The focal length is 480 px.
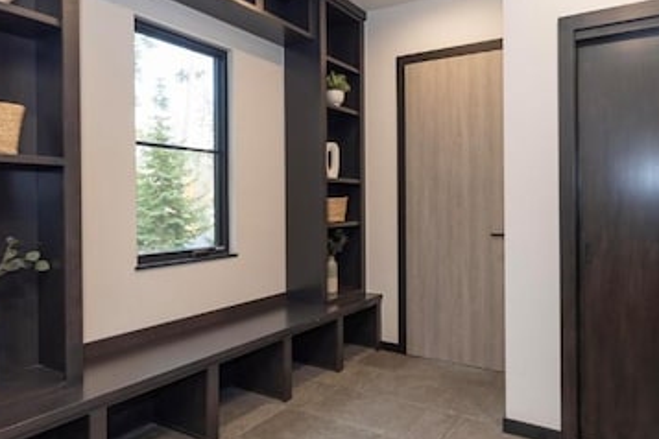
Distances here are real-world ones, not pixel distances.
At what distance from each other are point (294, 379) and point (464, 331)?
117 centimetres

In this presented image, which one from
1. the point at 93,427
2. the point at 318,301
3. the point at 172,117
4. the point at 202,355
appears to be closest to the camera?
the point at 93,427

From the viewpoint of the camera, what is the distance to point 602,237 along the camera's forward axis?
201 cm

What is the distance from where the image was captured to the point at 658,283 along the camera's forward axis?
74.6 inches

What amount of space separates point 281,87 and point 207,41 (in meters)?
0.65

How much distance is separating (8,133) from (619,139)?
2.41 m

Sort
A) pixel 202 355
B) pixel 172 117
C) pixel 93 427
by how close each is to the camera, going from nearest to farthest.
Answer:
1. pixel 93 427
2. pixel 202 355
3. pixel 172 117

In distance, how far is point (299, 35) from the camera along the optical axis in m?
3.16

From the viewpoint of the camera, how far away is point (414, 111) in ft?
11.1

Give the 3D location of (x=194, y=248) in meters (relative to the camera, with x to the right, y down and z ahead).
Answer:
(-0.77, 0.16, 2.99)

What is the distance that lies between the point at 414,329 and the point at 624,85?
2.19 meters

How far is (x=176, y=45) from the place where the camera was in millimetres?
2824

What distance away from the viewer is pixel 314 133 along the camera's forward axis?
3.27m

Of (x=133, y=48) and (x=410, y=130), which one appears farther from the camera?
(x=410, y=130)

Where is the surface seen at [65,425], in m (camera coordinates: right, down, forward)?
(-0.97, 0.77, 2.03)

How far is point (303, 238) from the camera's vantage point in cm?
340

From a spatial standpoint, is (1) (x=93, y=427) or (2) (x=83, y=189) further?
(2) (x=83, y=189)

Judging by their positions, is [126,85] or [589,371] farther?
[126,85]

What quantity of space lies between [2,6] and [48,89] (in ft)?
1.09

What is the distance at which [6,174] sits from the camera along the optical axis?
6.82 feet

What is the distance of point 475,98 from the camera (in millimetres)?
3093

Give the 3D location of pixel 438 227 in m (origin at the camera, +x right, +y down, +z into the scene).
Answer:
(0.80, 0.05, 3.33)

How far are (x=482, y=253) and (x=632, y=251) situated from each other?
1.24 metres
